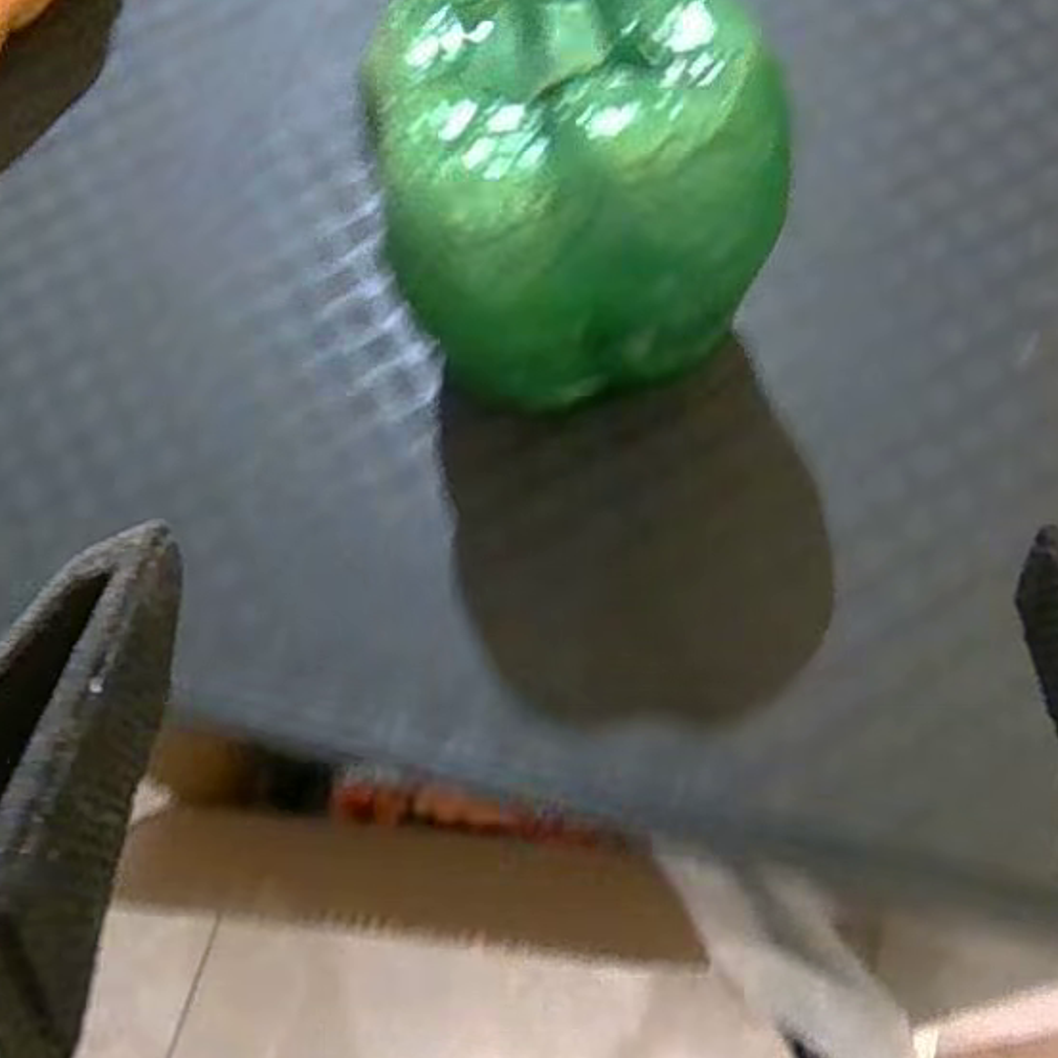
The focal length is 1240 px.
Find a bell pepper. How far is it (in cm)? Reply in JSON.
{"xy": [571, 71], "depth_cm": 19.6}
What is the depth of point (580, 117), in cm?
19.3
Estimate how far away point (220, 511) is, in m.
0.249
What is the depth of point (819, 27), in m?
0.286
